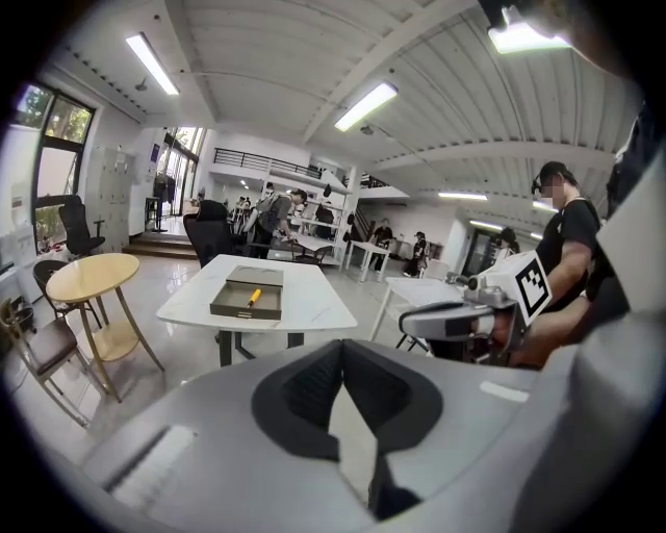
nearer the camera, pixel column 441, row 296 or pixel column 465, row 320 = Pixel column 465, row 320
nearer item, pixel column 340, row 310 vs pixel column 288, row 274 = Pixel column 340, row 310
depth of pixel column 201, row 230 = 101.9 cm
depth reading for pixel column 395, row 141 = 202.2 cm
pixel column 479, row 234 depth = 527.2 cm
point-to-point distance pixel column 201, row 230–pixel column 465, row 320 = 154.0 cm
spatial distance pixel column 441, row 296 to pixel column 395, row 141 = 242.3 cm
